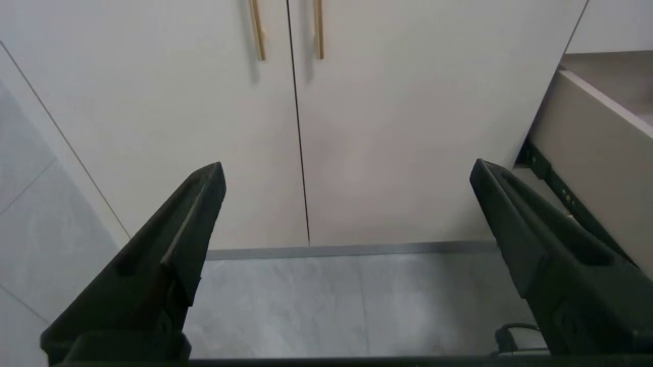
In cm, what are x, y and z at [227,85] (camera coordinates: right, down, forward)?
(-15.0, -16.0, 51.3)

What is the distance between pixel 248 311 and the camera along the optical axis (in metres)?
0.81

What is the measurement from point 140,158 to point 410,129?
1.580ft

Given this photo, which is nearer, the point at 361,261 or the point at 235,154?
the point at 235,154

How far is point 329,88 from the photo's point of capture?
526 millimetres

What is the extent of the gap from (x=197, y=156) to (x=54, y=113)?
223 millimetres

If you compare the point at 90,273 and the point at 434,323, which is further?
the point at 434,323

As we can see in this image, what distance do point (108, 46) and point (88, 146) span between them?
19.6 centimetres

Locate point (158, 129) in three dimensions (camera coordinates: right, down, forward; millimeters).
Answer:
(-278, -99, 560)

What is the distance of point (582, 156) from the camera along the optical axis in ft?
1.64

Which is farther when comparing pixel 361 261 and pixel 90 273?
pixel 361 261

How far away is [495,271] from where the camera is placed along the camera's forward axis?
0.87 m

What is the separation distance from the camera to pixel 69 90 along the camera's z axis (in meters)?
0.51

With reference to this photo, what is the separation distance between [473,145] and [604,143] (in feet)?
0.63

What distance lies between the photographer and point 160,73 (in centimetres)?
49.7

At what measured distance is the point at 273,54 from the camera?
486 millimetres

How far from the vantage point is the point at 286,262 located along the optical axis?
91.2 cm

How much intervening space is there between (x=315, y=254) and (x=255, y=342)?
0.27m

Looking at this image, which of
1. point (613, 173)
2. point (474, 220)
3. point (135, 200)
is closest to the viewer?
point (613, 173)

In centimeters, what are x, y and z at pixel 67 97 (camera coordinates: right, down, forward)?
(-39.5, -14.2, 51.2)

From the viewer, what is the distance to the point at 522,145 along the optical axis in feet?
2.09

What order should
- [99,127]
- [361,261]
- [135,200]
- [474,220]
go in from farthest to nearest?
[361,261], [474,220], [135,200], [99,127]

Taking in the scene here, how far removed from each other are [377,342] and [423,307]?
14.6 cm
